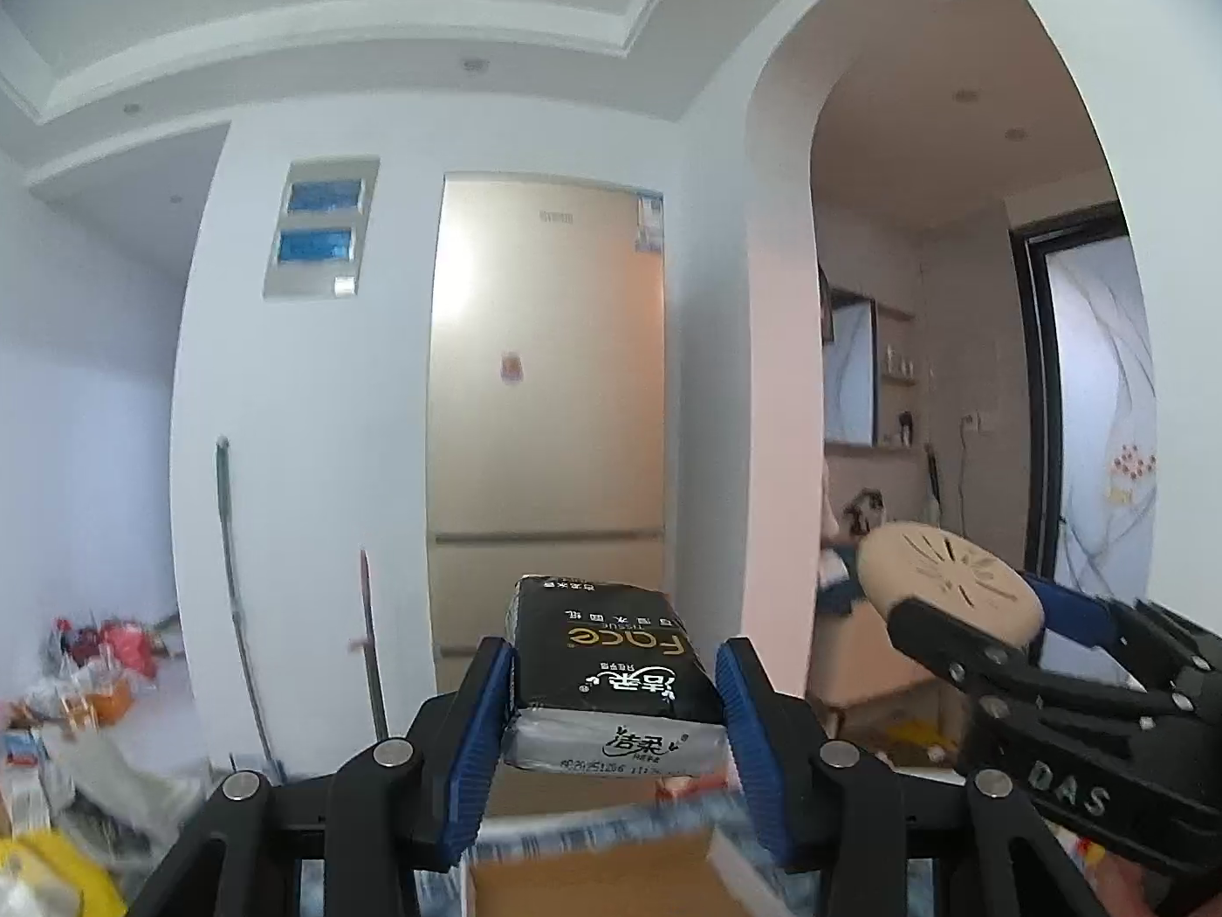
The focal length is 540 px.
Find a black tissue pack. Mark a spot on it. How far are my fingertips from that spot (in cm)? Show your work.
Where the fingertips would meet: pixel (615, 650), depth ~ 13.1 cm
Black tissue pack: pixel (614, 692), depth ~ 10.4 cm
Ahead = object depth - fingertip depth = 10.4 - 13.1 = -2.7 cm
Right of the fingertips ~ 0.0 cm
Down from the fingertips ~ 0.2 cm
Straight-line distance = sqrt(ahead**2 + right**2 + down**2) = sqrt((-2.7)**2 + 0.0**2 + 0.2**2) = 2.7 cm
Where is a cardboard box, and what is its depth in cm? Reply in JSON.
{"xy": [691, 877], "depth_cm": 42.0}
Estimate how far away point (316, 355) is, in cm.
140.7
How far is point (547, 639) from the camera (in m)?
0.118
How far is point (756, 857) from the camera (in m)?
0.442
